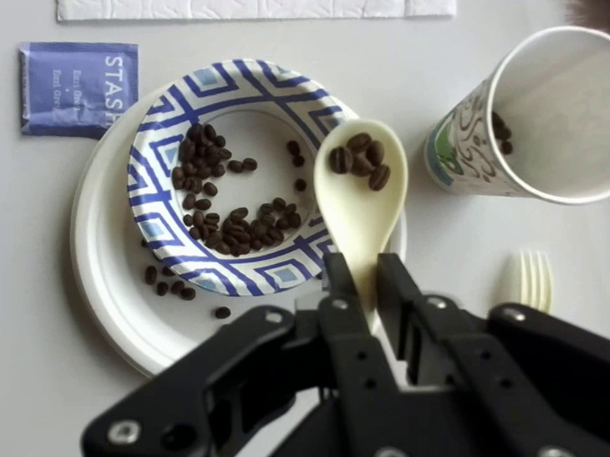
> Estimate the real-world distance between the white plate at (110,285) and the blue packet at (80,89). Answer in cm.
about 13.4 centimetres
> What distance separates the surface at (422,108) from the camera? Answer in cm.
about 34.9 centimetres
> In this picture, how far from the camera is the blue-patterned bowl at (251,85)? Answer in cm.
about 30.2 centimetres
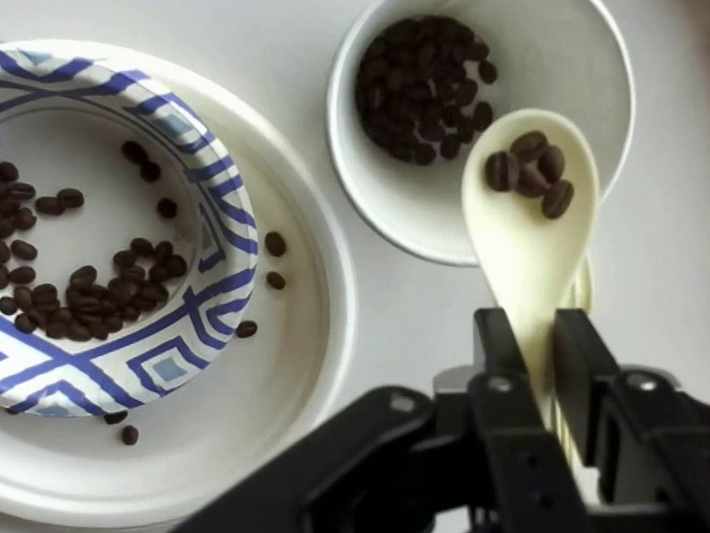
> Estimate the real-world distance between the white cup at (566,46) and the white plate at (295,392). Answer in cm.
about 19.7 centimetres
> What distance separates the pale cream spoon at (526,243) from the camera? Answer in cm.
about 17.4 centimetres
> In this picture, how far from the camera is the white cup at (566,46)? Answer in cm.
about 22.4 centimetres
